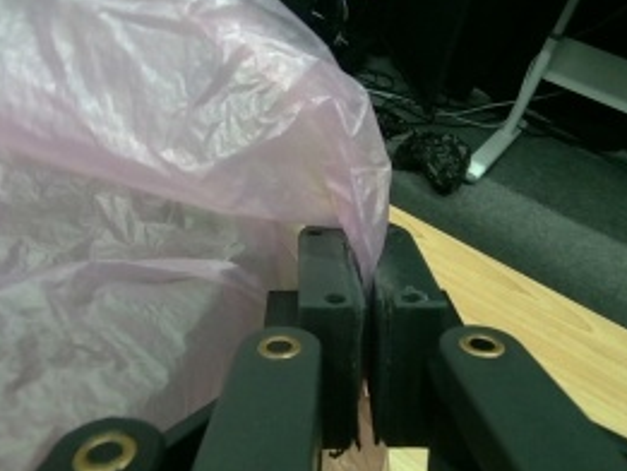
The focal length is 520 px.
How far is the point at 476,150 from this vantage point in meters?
1.75

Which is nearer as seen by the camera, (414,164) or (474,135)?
(414,164)

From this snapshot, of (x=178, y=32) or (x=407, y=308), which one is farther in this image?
(x=178, y=32)

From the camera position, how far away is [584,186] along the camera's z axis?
173.7cm

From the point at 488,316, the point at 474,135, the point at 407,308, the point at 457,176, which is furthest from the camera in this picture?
the point at 474,135

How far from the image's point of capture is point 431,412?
0.249 feet

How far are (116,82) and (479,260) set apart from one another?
346mm

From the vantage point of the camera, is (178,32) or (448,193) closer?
(178,32)

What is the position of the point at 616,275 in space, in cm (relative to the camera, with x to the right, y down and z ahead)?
(83.5, 10.9, 144.4)

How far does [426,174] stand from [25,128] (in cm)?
148.6

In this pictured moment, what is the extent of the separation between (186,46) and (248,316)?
72mm

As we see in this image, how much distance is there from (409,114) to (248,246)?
1.76 meters

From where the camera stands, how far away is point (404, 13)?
1.80 meters

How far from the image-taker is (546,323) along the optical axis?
15.26 inches

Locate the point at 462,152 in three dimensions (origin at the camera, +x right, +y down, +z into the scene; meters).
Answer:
(0.453, -0.253, 1.587)

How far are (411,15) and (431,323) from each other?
1.87m

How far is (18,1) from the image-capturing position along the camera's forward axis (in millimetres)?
150

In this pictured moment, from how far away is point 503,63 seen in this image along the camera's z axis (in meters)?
1.82

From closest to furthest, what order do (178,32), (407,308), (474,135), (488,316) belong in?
(407,308) → (178,32) → (488,316) → (474,135)

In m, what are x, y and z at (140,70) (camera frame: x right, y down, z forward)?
(-0.046, -0.044, 0.137)

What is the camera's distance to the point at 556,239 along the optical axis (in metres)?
1.51

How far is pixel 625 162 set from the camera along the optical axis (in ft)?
6.14

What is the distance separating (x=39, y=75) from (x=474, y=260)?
0.35 metres
